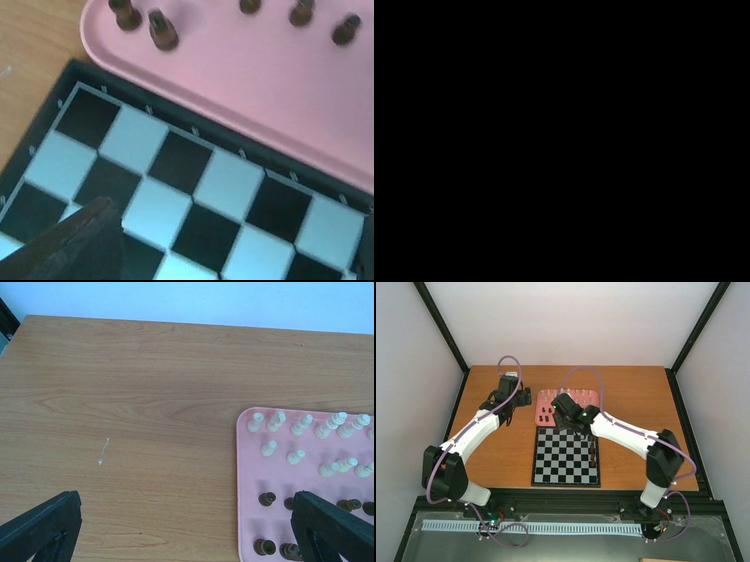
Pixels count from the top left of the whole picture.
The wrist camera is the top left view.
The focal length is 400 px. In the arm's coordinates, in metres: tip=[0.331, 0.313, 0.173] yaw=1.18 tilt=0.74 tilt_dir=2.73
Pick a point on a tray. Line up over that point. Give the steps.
Tray: at (343, 114)
Spot straight below the gripper: (241, 211)
Offset right in the image ≈ 0.066 m
Offset up in the image ≈ 0.062 m
Image right, in the arm's axes = (cos(yaw), sin(yaw)) = (cos(1.18), sin(1.18)) = (0.381, 0.925)
Image up, in the arm's axes = (-sin(yaw), cos(yaw)) = (-0.925, 0.381)
Move = offset right × image right + offset up × image up = 0.066 × (0.381, 0.925) + 0.062 × (-0.925, 0.381) = (-0.032, 0.085) m
New position = tip + move = (0.331, 0.313) + (-0.032, 0.085) = (0.299, 0.398) m
Distance to move = √((-0.032)² + 0.085²) = 0.091 m
Lined up before the move (within 0.02 m)? 0.091 ≥ 0.02, so no
